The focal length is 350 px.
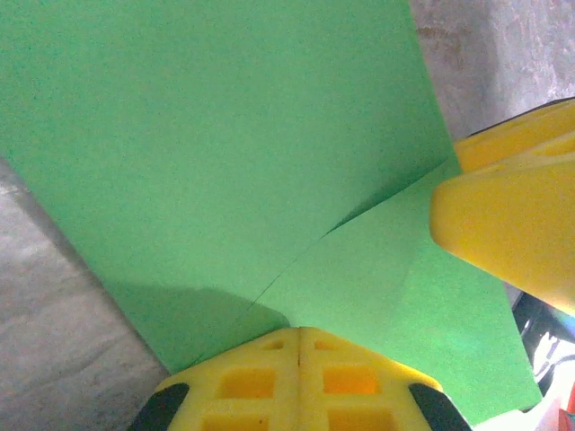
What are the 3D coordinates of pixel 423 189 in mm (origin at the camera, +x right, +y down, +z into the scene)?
(41, -8, 109)

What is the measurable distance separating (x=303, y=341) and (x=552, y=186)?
2.34 inches

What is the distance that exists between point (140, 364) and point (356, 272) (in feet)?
0.192

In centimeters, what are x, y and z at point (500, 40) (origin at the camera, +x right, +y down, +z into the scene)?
(8.8, -7.4, 14.7)

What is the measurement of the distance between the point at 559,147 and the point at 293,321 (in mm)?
73

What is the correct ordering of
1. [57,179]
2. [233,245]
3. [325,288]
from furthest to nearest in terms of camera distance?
1. [325,288]
2. [233,245]
3. [57,179]

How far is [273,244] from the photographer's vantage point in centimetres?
8.0

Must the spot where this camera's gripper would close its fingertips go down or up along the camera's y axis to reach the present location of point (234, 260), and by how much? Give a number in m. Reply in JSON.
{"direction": "up", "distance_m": 0.026}

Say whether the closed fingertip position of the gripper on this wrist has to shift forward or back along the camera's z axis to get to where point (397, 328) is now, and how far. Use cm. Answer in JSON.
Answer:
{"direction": "forward", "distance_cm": 1.9}

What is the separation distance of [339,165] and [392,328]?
56mm

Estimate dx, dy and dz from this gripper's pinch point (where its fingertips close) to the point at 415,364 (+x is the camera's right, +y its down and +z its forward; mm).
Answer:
(40, 14, 23)

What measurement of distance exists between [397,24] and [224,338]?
9.2 cm

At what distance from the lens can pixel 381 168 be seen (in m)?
0.100

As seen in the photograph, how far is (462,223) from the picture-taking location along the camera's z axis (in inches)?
3.18

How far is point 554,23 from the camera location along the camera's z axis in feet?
0.618

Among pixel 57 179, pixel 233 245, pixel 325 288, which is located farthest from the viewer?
pixel 325 288

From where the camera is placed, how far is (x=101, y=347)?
61 millimetres

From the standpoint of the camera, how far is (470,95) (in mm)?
138

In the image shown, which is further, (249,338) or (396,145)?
(396,145)

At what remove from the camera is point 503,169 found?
2.96 inches

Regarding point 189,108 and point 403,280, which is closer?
point 189,108

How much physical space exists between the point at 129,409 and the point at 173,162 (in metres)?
0.048

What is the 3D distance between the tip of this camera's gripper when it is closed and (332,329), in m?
0.012

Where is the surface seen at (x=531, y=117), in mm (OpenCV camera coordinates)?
(76, -31, 110)

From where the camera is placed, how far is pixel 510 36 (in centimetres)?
15.4

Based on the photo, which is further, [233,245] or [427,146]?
[427,146]

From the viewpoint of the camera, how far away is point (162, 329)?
0.218 ft
